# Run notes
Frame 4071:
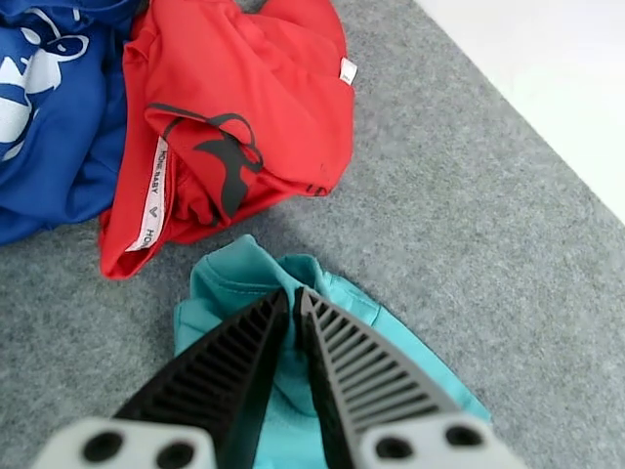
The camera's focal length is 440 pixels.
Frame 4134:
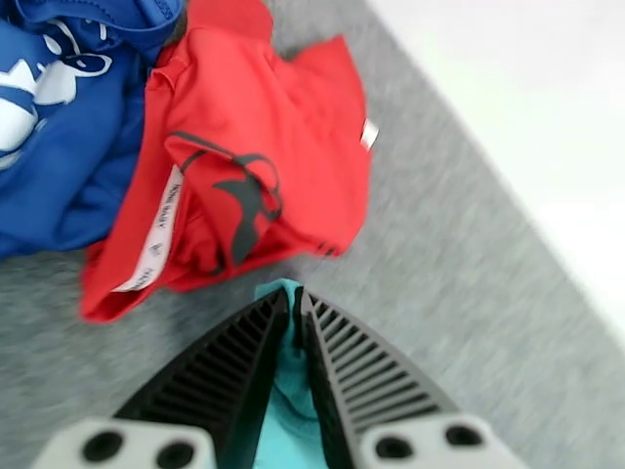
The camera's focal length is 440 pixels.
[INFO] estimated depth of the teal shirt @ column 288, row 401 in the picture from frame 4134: 13.1 cm
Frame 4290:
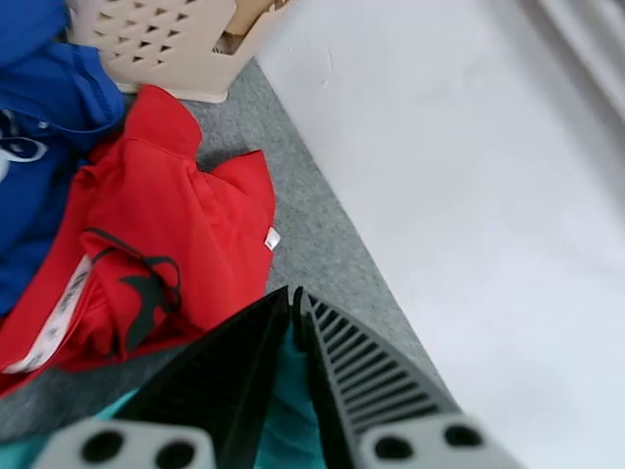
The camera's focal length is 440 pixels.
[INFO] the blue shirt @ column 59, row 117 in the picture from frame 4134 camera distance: 18.7 cm
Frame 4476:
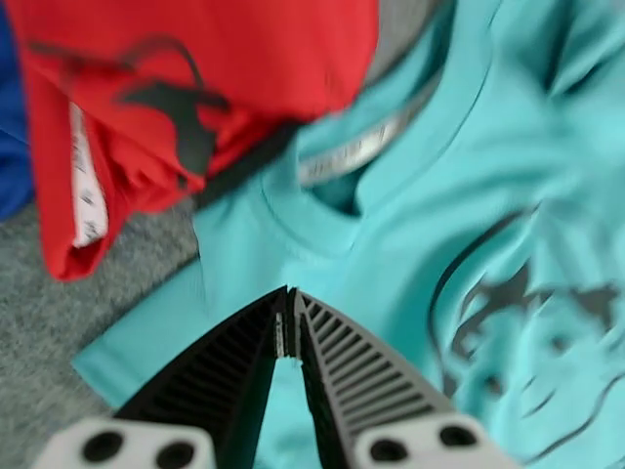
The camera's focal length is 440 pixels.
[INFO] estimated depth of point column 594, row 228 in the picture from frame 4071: 33.0 cm
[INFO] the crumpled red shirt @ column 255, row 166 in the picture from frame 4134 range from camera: 19.5 cm
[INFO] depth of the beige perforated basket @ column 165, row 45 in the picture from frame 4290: 29.6 cm
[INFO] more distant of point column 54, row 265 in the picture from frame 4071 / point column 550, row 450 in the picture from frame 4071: point column 550, row 450 in the picture from frame 4071
